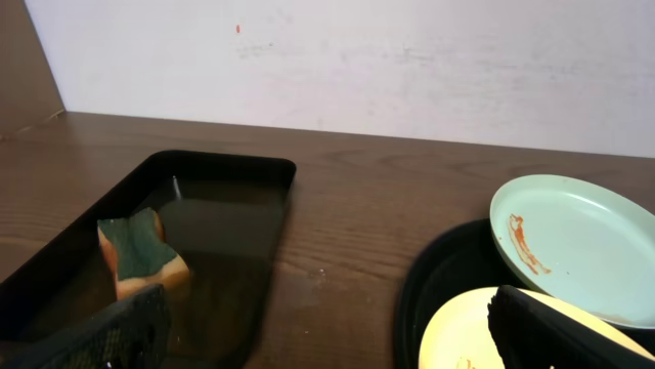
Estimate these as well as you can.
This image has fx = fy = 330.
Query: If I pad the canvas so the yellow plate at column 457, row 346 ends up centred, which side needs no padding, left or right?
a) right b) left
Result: b)
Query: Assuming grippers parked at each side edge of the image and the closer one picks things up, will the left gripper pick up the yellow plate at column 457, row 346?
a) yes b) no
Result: b)
